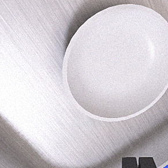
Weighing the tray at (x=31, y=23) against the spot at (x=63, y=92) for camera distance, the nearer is the tray at (x=31, y=23).
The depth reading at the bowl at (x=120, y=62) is 7.5 inches.
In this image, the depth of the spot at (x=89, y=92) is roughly 7.5 inches.
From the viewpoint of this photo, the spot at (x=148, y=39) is 7.3 inches away.
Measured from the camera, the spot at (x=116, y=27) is 7.0 inches away.
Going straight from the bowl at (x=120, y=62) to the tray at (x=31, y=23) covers 2.8 inches.
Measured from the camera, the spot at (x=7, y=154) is 7.5 inches away.
